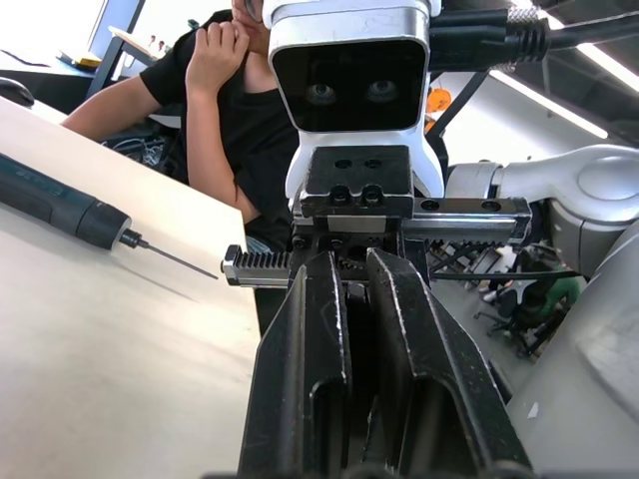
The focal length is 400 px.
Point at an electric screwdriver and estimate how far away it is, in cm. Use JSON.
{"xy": [60, 205], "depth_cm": 32.3}
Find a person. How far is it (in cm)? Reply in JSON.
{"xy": [215, 111], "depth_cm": 79.7}
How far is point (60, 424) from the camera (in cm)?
21.1
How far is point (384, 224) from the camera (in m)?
0.121
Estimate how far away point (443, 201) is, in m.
0.132
